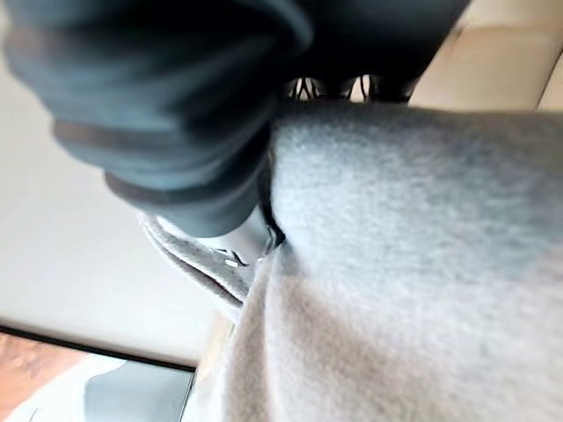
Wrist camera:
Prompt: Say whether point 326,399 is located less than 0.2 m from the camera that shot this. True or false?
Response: True

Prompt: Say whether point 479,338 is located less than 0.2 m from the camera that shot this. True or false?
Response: True

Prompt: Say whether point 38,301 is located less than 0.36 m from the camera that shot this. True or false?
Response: False

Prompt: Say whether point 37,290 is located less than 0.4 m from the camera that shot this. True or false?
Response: False

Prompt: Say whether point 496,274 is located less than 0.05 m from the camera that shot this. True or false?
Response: False

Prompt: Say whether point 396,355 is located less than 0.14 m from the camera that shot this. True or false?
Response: True

